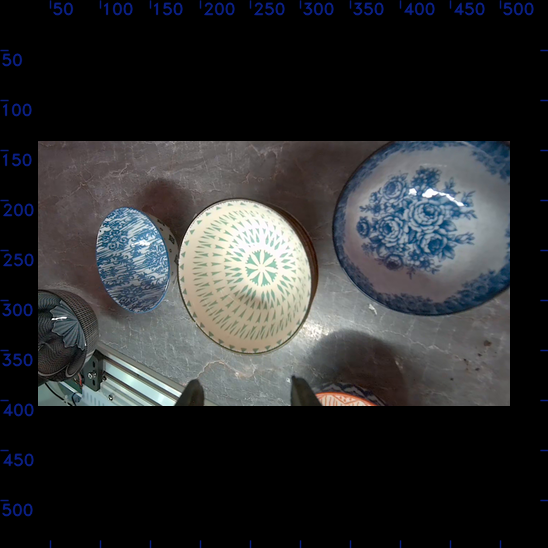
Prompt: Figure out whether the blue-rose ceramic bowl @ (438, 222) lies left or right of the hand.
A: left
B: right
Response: B: right

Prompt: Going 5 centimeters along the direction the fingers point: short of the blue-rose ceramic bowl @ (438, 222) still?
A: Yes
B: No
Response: A: Yes

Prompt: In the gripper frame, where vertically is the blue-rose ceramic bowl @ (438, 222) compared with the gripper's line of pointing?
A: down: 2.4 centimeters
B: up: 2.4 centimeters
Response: B: up: 2.4 centimeters

